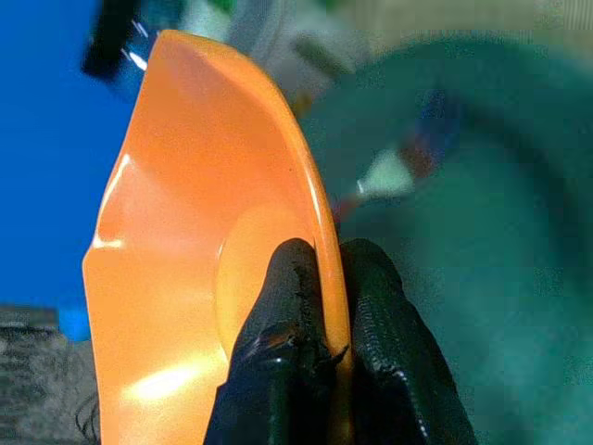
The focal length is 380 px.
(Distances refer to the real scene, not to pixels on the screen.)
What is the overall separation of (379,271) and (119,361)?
17.0cm

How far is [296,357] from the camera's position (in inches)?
2.37

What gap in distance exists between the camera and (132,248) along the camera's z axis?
203mm

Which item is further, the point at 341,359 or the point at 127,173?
the point at 127,173

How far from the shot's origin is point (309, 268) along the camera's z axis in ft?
0.250

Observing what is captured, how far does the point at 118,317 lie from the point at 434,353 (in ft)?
0.590

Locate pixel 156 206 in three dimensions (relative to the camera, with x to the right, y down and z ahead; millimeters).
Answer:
(-72, -7, 196)

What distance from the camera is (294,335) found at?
62 millimetres

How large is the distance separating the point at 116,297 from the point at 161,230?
4.3 cm

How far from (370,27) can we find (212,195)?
0.173m

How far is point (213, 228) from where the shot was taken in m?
0.180

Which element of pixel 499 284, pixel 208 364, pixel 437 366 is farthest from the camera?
pixel 208 364

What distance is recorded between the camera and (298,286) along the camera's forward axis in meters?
0.071

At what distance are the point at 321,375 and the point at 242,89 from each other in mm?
71

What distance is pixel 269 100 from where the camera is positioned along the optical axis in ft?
0.279

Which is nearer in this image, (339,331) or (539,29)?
(339,331)

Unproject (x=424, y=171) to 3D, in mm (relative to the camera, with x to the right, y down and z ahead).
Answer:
(59, -22, 174)

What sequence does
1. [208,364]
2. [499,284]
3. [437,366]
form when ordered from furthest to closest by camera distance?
[208,364], [499,284], [437,366]

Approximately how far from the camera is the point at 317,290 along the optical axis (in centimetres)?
7.2

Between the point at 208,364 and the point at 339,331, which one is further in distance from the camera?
the point at 208,364

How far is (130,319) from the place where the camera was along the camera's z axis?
19.7cm

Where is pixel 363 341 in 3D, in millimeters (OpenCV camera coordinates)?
(11, 20, 63)

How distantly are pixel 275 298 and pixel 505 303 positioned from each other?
104 mm
